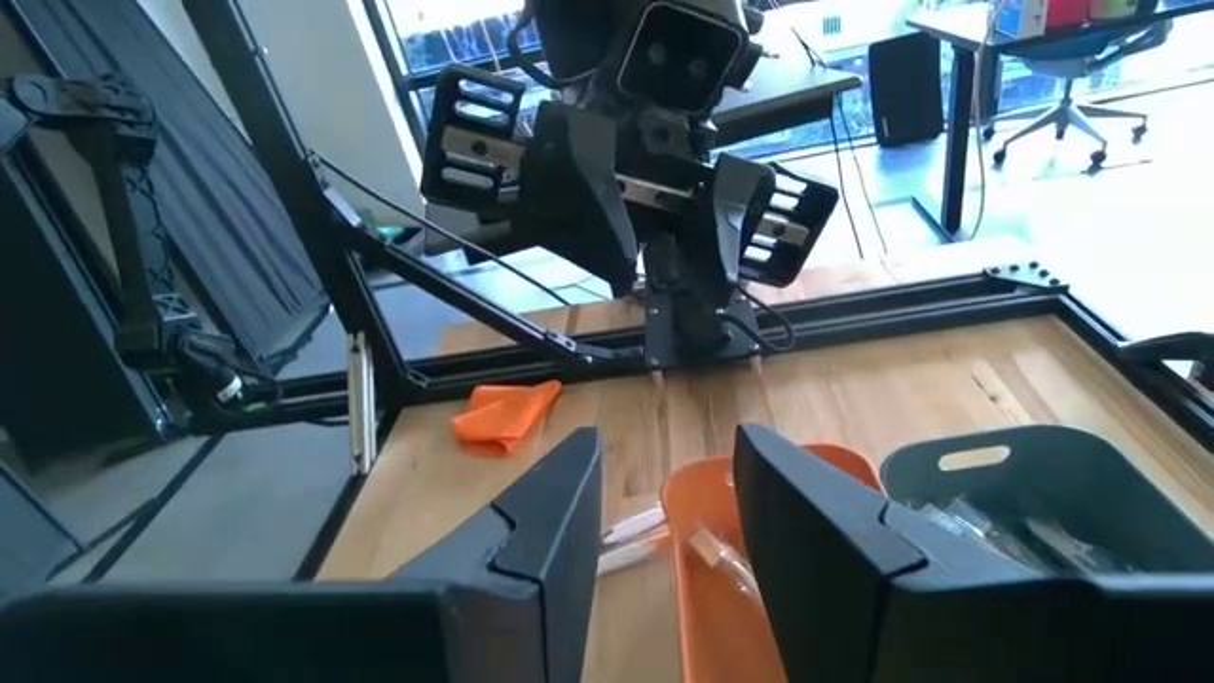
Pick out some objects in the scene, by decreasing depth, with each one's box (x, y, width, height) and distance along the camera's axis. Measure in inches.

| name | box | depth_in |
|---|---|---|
| office chair | [994, 21, 178, 148] | 111.4 |
| gray curtain | [0, 0, 326, 359] | 105.5 |
| black desk | [907, 0, 307, 241] | 84.3 |
| orange cloth | [451, 379, 110, 76] | 25.7 |
| orange plastic bin | [660, 444, 222, 239] | 15.9 |
| dark green plastic bin | [880, 425, 334, 146] | 15.6 |

